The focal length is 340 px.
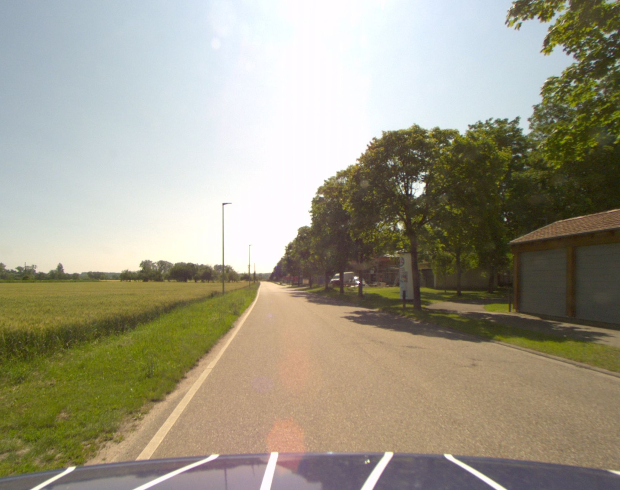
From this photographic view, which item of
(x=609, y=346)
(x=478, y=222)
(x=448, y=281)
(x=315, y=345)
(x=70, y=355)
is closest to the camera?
(x=70, y=355)

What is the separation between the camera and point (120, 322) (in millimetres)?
9220

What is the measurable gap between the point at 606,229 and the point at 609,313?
9.32ft

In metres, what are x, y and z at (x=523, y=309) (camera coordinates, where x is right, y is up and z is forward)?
(9.19, -2.90, 15.64)

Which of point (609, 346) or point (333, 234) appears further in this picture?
point (333, 234)

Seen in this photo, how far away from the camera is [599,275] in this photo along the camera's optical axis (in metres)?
12.5

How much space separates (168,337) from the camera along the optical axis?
7607 millimetres

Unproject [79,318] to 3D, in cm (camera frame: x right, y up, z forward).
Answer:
(-645, -202, 862)

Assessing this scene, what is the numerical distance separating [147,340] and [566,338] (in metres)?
11.6

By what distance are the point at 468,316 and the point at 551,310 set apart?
293cm

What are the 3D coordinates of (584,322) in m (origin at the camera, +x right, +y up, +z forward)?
(9.54, -2.81, 12.80)

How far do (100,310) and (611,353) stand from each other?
13.9 meters

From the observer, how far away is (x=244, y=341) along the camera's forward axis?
8.94 meters

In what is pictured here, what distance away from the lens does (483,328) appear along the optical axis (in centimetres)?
1196

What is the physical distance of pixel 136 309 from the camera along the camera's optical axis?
11511 mm

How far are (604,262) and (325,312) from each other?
1015cm

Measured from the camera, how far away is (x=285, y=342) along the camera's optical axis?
860 cm

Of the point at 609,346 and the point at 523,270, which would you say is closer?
the point at 609,346

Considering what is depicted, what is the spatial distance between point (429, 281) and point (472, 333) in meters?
41.9

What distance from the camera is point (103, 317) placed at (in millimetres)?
9210

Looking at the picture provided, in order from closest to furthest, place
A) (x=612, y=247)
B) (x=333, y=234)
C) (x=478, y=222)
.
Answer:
(x=612, y=247)
(x=478, y=222)
(x=333, y=234)

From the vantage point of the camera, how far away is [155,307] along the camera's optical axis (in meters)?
12.4

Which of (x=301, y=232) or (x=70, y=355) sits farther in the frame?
(x=301, y=232)
